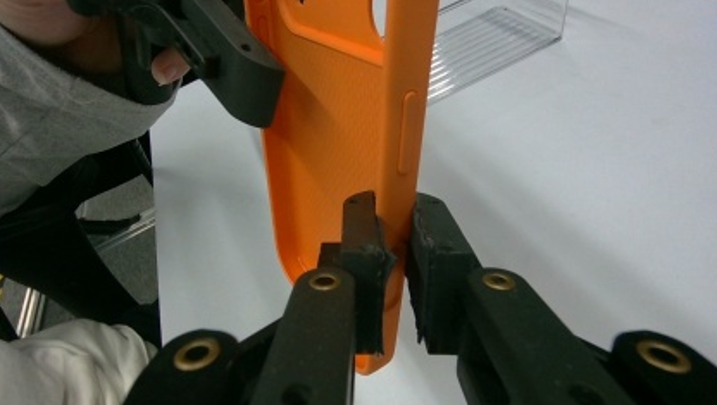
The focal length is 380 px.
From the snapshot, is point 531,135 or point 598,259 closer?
point 598,259

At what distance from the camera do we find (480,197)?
0.801 feet

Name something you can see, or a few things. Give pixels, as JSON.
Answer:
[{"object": "case", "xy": [340, 124]}]

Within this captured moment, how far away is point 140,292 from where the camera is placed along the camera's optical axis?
3.569 feet

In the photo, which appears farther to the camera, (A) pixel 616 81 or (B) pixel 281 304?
(A) pixel 616 81

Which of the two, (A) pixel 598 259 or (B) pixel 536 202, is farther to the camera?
(B) pixel 536 202

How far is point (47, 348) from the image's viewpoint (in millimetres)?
299

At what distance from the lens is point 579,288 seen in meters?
0.191

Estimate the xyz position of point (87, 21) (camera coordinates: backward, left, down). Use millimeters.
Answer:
(-178, 130, -86)

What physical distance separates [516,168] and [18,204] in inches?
16.06

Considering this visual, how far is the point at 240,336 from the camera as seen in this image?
22.8cm

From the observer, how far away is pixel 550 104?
280 mm

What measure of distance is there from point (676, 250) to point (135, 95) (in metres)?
0.301

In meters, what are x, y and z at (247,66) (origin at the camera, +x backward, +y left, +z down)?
(-0.103, 0.031, -0.038)

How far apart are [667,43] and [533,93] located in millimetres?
108

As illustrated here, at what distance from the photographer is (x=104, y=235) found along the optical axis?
1289mm

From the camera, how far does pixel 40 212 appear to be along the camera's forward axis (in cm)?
33.0

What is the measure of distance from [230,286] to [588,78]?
30.7 cm
